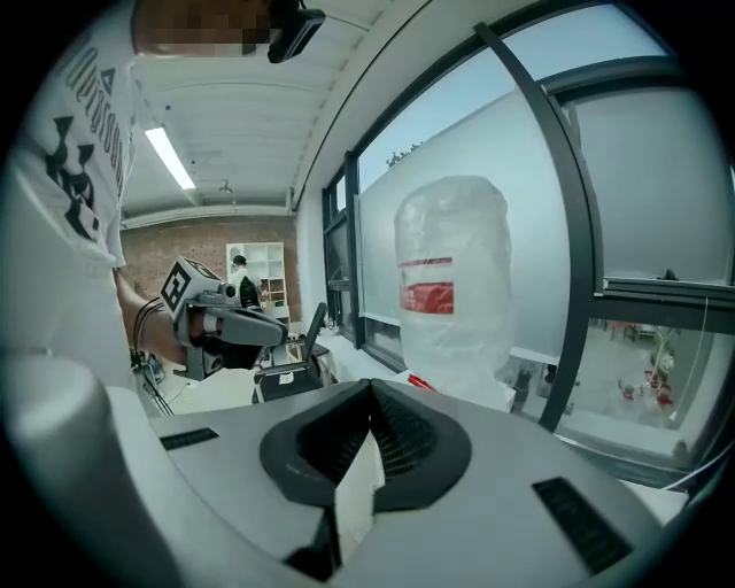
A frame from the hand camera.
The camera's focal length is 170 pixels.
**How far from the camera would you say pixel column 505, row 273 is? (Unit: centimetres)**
Its depth is about 26.5 cm.

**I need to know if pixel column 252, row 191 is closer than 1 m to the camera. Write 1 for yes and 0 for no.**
0

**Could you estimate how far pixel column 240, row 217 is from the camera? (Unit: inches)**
Pixel column 240, row 217 sits about 107.4 in away.

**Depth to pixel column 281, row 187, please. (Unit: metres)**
Its depth is about 2.693 m.

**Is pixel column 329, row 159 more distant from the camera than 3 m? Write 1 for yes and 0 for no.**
0

